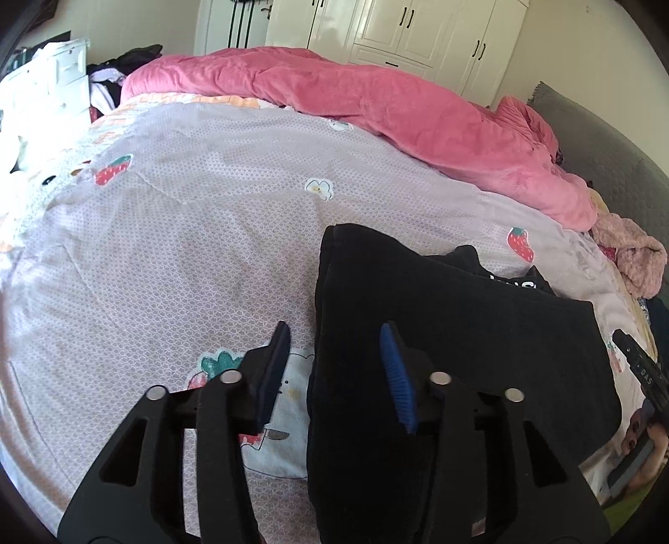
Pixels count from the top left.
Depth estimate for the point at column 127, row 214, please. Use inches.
7.4 inches.

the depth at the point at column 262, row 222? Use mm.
223 millimetres.

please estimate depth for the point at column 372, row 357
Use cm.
14.5 centimetres.

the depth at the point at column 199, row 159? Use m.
0.260 metres.

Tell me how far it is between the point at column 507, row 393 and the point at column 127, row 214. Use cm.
30.0 centimetres.

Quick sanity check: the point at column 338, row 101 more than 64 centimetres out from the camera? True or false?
False.

